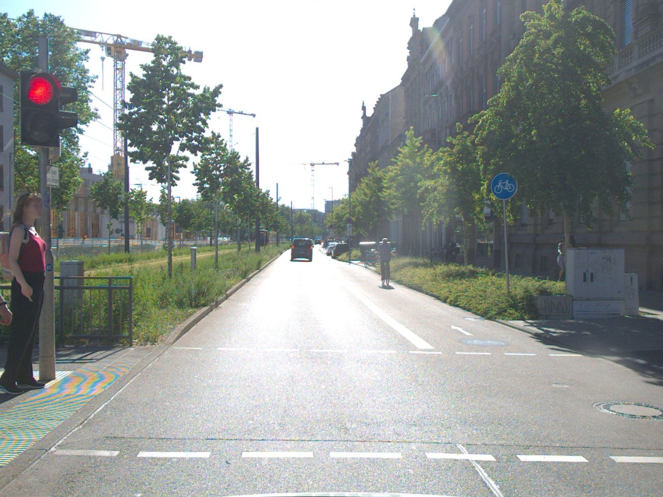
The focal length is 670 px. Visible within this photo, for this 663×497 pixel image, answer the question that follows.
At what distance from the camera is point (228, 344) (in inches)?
392

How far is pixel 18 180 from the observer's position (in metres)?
63.5

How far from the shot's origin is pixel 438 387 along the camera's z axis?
7.39 meters

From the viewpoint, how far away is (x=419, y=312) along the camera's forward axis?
622 inches

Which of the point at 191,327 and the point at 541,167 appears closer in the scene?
the point at 191,327

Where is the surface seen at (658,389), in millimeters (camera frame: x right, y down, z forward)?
(3616, 1493, 7518)

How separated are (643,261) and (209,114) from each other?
1370cm

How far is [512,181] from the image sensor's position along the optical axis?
1556 centimetres

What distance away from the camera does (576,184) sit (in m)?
14.9

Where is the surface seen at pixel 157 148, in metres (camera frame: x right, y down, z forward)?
(-4.20, -2.31, 16.03)

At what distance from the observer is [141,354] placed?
8.82 metres

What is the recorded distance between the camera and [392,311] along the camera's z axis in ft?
51.8

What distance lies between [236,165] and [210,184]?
1346 mm

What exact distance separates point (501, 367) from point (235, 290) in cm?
1272

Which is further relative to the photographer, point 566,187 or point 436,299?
point 436,299

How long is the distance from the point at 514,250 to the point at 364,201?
81.7 ft

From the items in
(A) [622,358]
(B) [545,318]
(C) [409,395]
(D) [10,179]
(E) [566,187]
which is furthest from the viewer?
(D) [10,179]

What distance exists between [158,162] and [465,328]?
27.9 ft

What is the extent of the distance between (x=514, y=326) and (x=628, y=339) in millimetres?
2570

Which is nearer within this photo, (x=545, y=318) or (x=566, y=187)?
(x=545, y=318)

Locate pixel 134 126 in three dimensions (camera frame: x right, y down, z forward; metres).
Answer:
(-4.72, -2.79, 15.93)

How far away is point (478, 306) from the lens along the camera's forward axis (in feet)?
53.5

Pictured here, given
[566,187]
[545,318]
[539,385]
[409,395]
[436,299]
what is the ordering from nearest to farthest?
[409,395] < [539,385] < [545,318] < [566,187] < [436,299]
